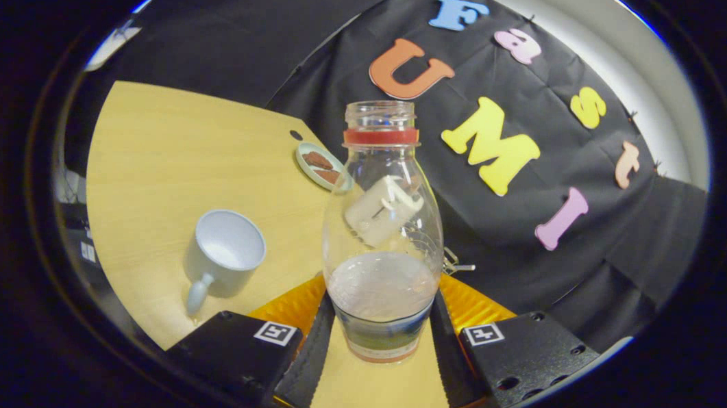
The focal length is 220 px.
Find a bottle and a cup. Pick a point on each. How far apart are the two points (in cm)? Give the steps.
Bottle: at (383, 225), depth ≈ 9.0 cm
Cup: at (230, 242), depth ≈ 20.2 cm
Offset in the image plane ≈ 17.7 cm
Depth offset = 20.2 − 9.0 = 11.2 cm
Distance = √(offset in the image plane² + depth offset²) = √(17.7² + 11.2²) = 20.9 cm
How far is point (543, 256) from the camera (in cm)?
71.6
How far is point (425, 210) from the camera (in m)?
0.095
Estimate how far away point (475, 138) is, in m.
0.797
